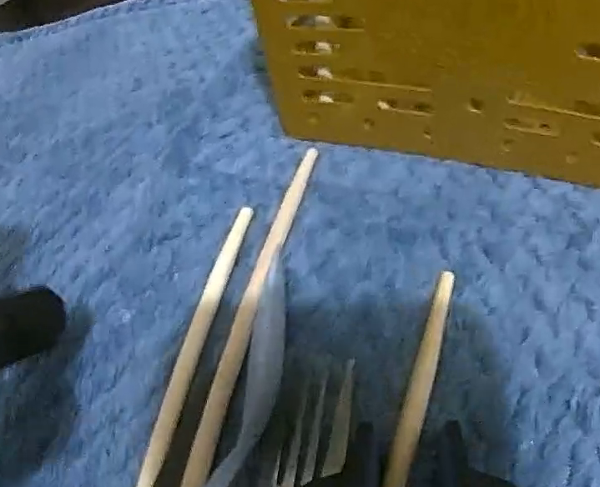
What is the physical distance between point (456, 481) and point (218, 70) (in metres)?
0.235

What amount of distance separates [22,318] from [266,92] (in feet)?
0.498

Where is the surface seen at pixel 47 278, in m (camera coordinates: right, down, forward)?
(-0.105, 0.011, 0.193)

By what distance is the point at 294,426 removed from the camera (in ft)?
0.426

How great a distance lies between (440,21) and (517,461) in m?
0.126

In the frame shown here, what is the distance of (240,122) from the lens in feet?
0.733

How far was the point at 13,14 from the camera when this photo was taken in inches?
33.33

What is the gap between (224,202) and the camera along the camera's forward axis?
0.628ft

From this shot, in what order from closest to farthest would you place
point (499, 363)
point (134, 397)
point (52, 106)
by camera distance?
point (499, 363), point (134, 397), point (52, 106)

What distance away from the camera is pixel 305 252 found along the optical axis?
0.167 meters

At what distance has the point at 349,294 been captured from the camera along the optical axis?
5.99 inches

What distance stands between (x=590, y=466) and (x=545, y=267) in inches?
2.46

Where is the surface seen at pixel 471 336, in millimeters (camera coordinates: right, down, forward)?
(47, 25, 133)

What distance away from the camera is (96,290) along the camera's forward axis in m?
0.180

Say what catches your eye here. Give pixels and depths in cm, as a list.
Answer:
- grey spoon [262,366]: 14.1 cm
- single chopstick [411,416]: 12.2 cm
- fork [312,424]: 12.9 cm

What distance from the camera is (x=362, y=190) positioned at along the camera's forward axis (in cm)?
18.0

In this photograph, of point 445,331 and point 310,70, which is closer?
point 445,331

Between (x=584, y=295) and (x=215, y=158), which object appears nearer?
(x=584, y=295)
